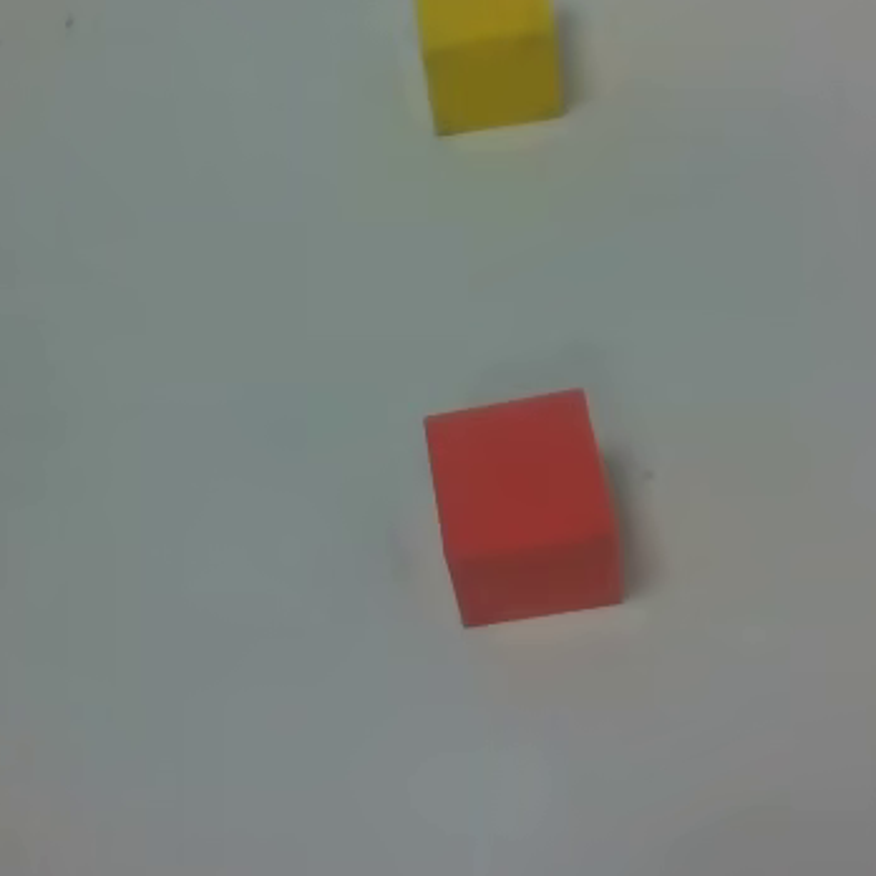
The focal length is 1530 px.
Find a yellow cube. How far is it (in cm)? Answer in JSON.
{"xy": [487, 36], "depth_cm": 45.5}
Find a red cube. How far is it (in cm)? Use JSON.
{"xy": [519, 507], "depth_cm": 36.5}
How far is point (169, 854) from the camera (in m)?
0.362
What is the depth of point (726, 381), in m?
0.420
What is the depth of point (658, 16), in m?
0.510
